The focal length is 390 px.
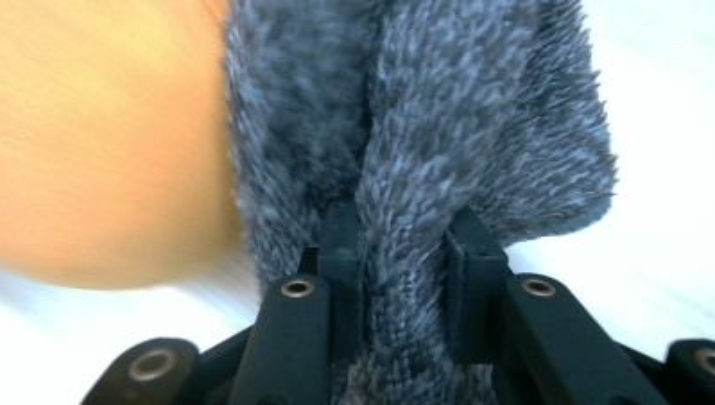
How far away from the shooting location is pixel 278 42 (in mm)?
81

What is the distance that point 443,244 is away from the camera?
0.274 feet

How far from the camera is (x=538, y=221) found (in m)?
0.110

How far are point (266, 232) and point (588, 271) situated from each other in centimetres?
13.8

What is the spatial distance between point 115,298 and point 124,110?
0.092 meters

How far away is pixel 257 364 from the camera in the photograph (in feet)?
0.173

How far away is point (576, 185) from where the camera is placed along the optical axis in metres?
0.103

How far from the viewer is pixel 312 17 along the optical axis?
0.259 feet

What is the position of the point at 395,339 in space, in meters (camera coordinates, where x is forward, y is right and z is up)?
(0.080, 0.008, -0.028)

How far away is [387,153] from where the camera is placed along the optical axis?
3.22 inches

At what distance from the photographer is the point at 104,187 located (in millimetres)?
113

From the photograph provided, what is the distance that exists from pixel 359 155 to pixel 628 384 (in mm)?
64

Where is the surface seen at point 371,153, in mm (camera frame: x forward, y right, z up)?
(85, 3, 11)

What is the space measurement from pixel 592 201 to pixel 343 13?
81 millimetres

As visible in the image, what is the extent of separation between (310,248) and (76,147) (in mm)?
73

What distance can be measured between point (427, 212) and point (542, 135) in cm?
4.6

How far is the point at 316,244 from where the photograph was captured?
0.096 m

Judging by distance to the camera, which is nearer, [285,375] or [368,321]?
[285,375]

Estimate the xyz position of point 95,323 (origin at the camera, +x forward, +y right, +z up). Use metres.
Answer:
(0.159, -0.106, -0.049)

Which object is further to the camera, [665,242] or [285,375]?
[665,242]

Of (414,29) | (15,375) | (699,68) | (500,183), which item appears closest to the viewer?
(414,29)

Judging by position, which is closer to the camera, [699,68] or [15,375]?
[15,375]

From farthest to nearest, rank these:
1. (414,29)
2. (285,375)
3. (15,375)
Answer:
(15,375) → (414,29) → (285,375)
